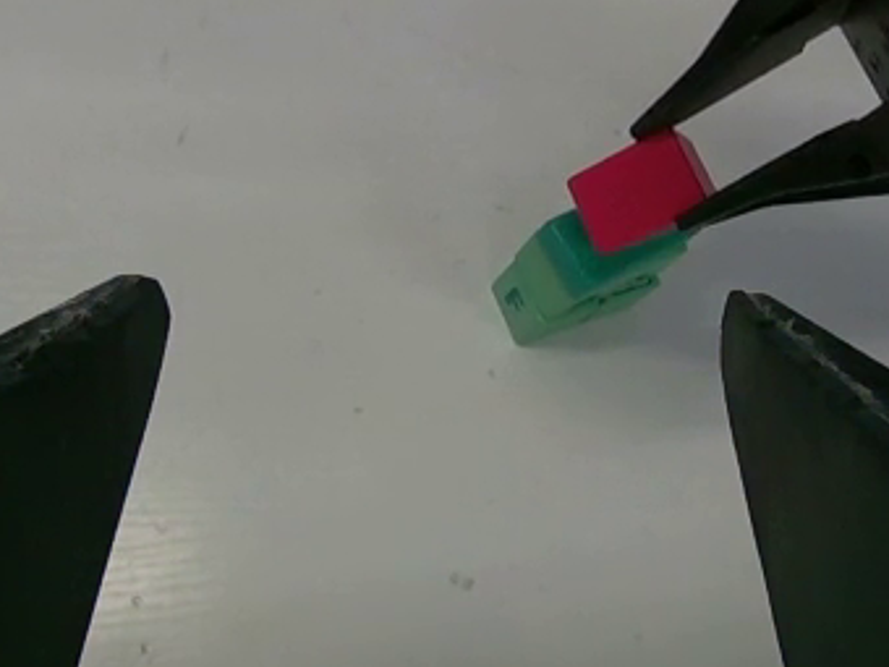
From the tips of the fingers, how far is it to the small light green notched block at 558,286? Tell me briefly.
Roughly 9.7 inches.
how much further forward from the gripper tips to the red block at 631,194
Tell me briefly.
Approx. 5.6 inches.
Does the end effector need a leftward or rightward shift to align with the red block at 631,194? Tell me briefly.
That's right.
